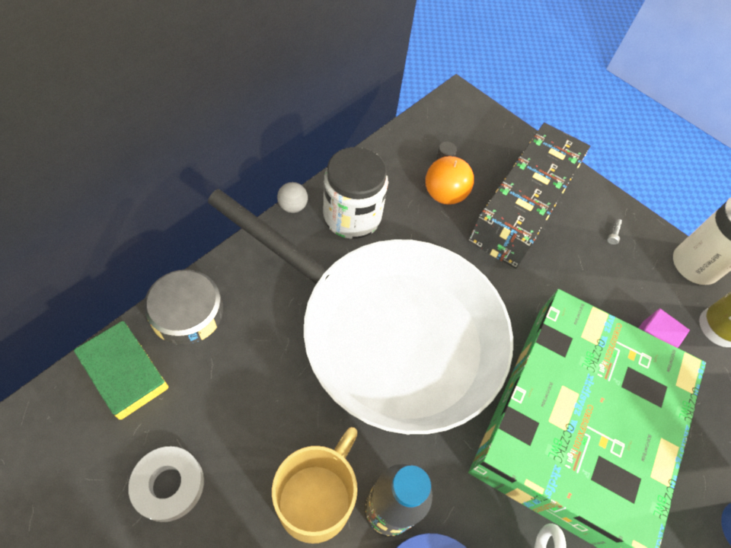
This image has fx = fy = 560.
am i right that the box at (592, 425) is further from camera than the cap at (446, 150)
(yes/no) no
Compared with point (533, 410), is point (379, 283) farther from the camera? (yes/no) yes
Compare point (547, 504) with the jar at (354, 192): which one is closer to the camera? point (547, 504)
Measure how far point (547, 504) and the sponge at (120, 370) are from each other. ~46.8 centimetres
